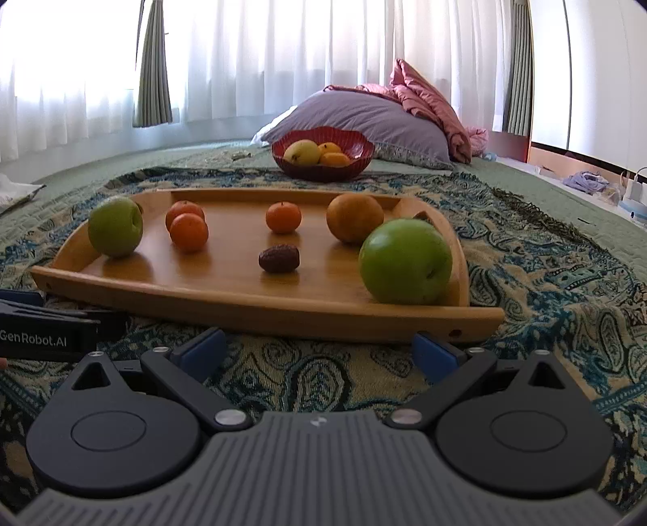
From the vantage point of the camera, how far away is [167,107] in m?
1.47

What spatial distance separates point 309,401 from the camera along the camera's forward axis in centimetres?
13.3

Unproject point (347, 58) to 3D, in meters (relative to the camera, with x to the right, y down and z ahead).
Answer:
(0.151, -1.105, 1.402)

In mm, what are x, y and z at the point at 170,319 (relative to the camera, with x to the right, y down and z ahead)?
(-97, 40, 176)

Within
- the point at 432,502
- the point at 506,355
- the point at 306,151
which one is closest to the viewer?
the point at 432,502

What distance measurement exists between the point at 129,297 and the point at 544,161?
1777mm

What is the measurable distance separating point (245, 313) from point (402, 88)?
1.21m

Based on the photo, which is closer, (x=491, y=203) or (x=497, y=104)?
(x=491, y=203)

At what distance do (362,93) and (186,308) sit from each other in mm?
1158

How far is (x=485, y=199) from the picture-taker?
47.0 cm

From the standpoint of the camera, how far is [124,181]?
56.4 centimetres

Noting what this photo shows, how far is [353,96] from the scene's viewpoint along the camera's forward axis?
3.378ft

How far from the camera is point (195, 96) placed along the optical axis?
154.7 centimetres

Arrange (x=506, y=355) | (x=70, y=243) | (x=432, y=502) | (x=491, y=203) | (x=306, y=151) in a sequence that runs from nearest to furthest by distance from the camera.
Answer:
(x=432, y=502) → (x=506, y=355) → (x=70, y=243) → (x=491, y=203) → (x=306, y=151)

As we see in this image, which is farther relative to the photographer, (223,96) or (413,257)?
(223,96)

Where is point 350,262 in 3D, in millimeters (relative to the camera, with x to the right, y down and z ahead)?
(25, 3, 248)

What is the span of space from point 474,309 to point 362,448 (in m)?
0.14

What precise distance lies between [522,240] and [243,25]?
5.987 ft

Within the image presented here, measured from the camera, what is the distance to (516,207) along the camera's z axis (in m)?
0.45

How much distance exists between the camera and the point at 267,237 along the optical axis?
0.29m

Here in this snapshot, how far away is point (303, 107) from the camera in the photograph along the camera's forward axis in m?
1.05

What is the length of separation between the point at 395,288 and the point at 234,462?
142mm

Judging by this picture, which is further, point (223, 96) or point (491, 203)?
point (223, 96)
